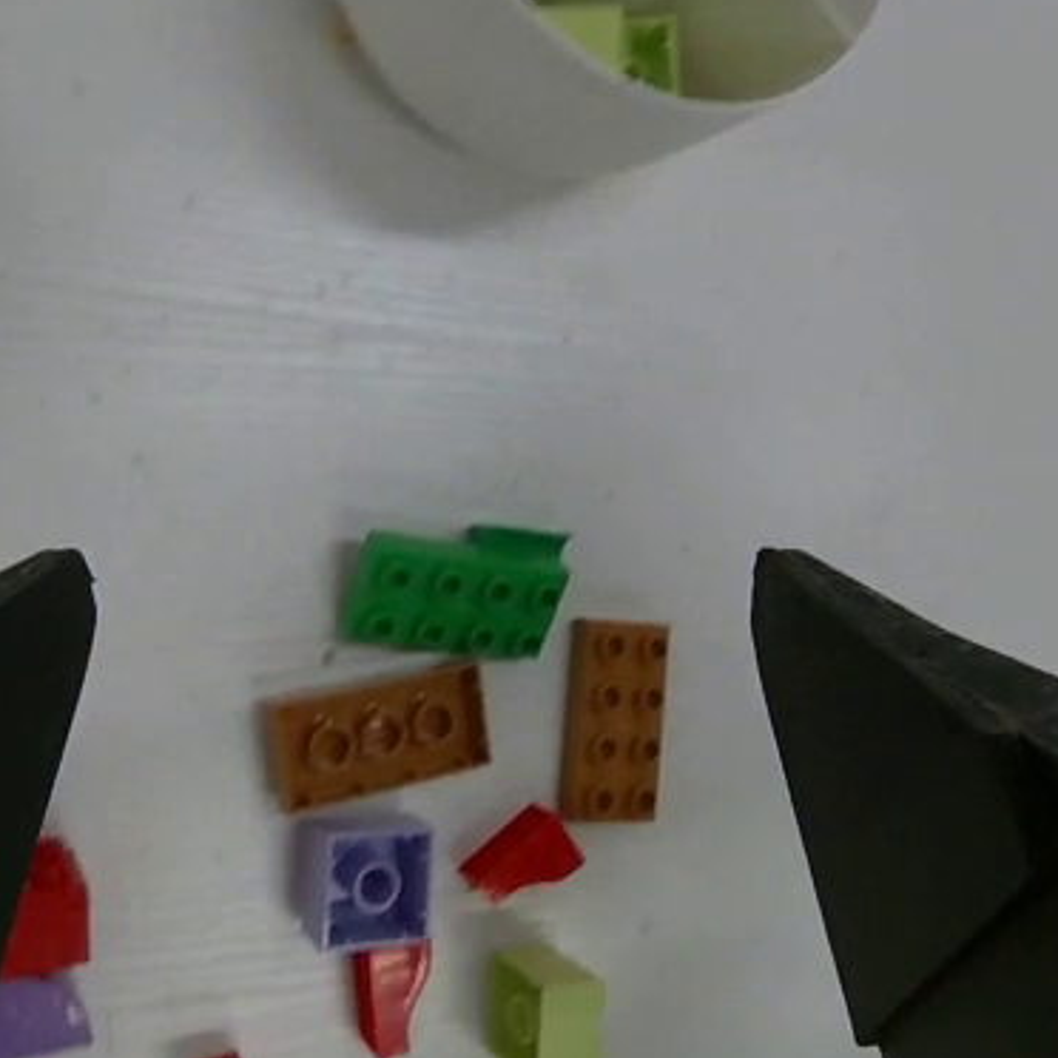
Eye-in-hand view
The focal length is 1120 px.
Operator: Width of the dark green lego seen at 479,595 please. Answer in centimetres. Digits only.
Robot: 3.4
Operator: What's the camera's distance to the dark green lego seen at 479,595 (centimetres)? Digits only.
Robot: 32.7
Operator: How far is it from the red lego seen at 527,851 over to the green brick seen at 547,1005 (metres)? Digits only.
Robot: 0.042
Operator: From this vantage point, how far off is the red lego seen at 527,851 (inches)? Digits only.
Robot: 13.1
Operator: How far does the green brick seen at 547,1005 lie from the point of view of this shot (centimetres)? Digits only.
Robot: 31.7
